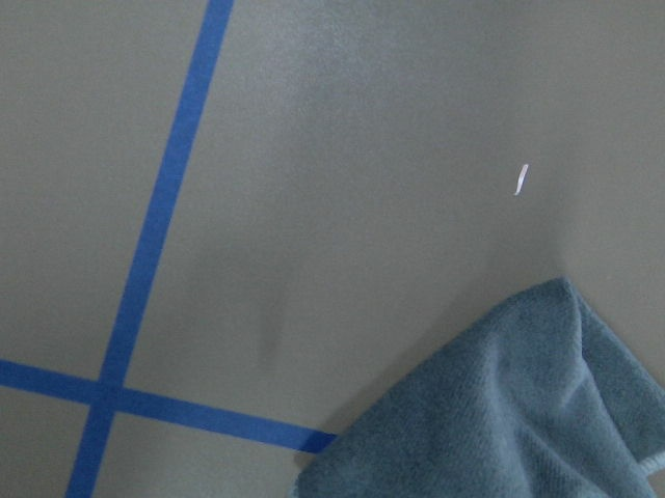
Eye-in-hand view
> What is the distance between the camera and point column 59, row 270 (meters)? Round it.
0.19 m.
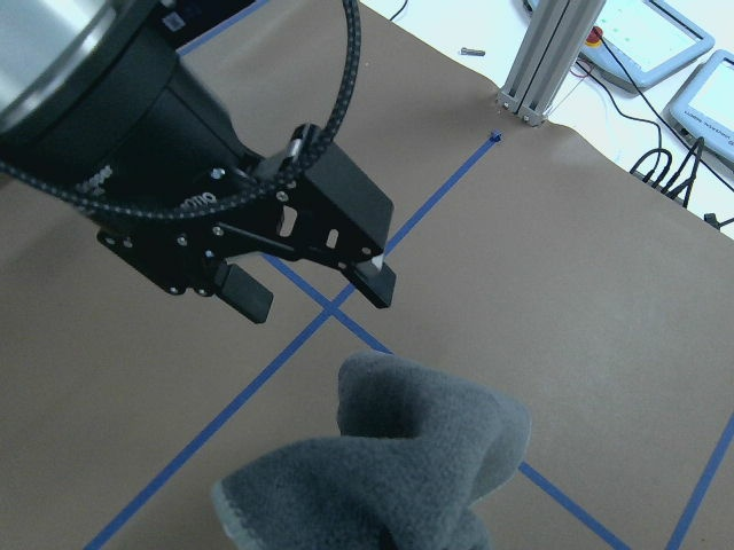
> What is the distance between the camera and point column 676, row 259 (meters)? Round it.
0.63 m.
